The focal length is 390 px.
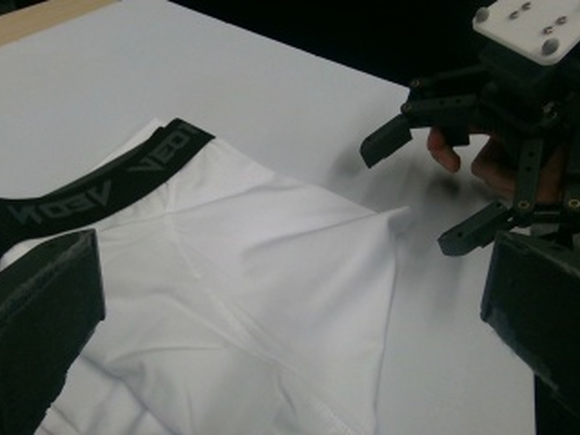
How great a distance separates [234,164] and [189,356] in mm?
148

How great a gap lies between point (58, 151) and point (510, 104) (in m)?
0.310

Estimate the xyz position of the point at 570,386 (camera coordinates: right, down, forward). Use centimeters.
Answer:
(5.0, 3.0, 7.4)

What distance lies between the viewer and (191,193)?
26.9cm

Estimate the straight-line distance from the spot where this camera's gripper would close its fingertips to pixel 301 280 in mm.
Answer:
141

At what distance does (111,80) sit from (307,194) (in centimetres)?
22.0

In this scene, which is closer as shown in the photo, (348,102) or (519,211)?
(519,211)

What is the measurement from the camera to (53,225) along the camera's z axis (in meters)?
0.213

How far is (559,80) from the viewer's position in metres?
0.225

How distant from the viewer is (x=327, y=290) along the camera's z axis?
0.249 m

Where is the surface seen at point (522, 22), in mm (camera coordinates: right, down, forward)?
(124, -104, 220)

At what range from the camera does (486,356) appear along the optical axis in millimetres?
242

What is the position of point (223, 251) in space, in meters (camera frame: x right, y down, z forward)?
(-0.042, 0.021, 0.243)

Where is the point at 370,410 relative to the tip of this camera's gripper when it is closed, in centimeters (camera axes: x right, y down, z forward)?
(4.1, 9.2, 9.2)

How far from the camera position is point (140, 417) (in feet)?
0.551

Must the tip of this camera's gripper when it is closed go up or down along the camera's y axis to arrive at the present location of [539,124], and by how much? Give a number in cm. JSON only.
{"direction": "up", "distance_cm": 6.2}

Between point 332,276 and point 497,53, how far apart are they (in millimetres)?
160

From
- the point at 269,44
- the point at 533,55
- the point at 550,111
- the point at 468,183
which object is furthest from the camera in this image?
the point at 269,44

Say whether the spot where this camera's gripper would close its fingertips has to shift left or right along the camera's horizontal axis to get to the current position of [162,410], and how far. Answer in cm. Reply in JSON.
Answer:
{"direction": "left", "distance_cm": 5.9}

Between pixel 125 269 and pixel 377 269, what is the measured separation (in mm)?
157

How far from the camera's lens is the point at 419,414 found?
0.689 ft

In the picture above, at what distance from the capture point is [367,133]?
14.89 inches

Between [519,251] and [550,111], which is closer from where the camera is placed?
[519,251]

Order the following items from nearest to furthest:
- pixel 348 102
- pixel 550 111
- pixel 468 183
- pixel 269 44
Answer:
pixel 550 111, pixel 468 183, pixel 348 102, pixel 269 44

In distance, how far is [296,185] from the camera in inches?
11.69

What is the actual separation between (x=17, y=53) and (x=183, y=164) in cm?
23.2
